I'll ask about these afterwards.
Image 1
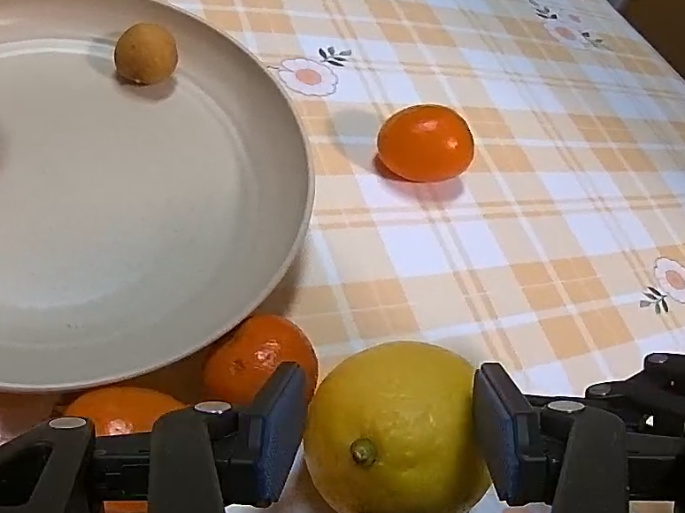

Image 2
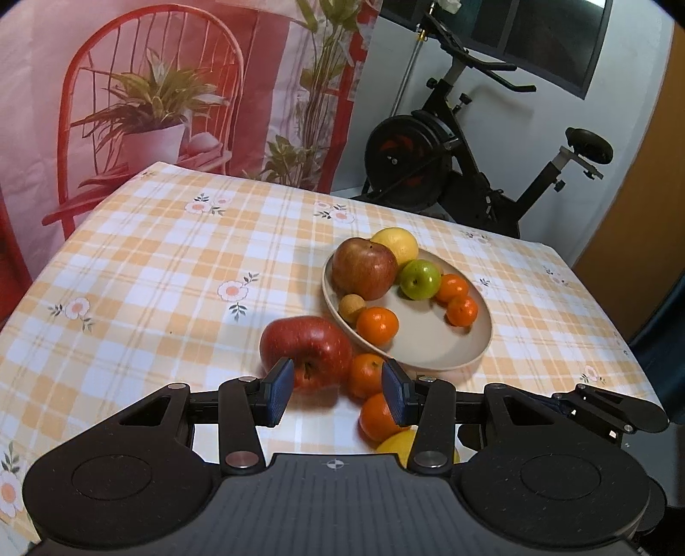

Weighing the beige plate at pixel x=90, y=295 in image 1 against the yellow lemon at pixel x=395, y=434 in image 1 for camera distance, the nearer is the yellow lemon.
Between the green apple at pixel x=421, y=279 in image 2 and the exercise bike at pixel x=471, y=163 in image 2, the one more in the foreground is the green apple.
